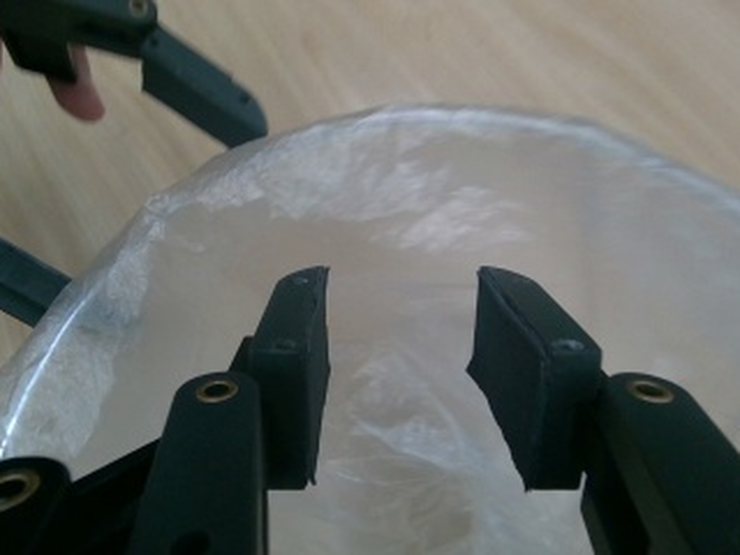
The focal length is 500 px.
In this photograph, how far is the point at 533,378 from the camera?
0.08 m

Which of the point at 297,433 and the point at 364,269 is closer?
the point at 297,433

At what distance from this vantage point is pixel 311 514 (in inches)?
8.50

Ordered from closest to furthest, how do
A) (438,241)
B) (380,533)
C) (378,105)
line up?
(380,533) → (438,241) → (378,105)

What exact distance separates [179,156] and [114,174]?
0.04 meters

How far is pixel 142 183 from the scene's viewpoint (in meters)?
0.29

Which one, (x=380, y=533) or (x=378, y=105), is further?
(x=378, y=105)

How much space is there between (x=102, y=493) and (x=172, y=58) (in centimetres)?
11.8

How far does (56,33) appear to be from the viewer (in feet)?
0.46

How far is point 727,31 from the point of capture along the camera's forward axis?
0.26m

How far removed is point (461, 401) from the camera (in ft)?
0.72

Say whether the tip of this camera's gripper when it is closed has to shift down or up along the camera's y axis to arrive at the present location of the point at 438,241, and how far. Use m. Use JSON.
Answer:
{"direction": "up", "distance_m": 0.024}

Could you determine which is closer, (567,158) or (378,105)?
(567,158)

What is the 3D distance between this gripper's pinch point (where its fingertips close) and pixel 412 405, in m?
0.12

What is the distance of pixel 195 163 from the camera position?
288 millimetres

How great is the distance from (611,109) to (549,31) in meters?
0.06

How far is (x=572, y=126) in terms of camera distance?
257 millimetres

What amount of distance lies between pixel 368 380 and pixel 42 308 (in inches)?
5.30

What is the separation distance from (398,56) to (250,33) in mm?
95

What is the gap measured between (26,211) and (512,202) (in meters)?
0.28

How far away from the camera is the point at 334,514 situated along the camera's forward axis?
215mm

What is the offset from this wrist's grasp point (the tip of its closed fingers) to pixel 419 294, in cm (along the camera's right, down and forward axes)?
(1.6, 0.1, 11.9)

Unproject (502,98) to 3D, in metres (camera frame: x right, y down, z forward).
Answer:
(0.071, -0.097, 0.271)

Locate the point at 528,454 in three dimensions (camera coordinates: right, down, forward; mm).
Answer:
(25, 28, 79)

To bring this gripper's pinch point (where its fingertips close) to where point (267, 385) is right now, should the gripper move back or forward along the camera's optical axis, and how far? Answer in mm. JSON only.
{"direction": "back", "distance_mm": 38}

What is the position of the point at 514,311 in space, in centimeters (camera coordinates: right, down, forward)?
(2.5, 0.6, 8.8)

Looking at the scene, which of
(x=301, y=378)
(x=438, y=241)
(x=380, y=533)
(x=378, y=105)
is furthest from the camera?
(x=378, y=105)
